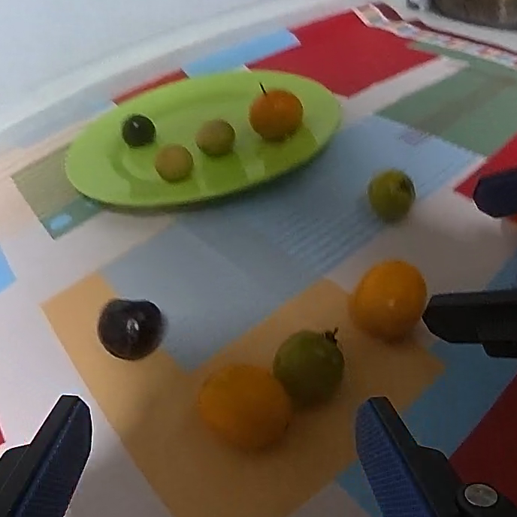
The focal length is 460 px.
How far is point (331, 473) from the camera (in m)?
0.159
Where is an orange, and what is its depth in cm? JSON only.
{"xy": [388, 297], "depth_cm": 18.2}
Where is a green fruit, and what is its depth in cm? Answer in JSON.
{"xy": [309, 362], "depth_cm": 17.2}
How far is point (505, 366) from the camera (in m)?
0.173
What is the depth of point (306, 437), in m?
0.172
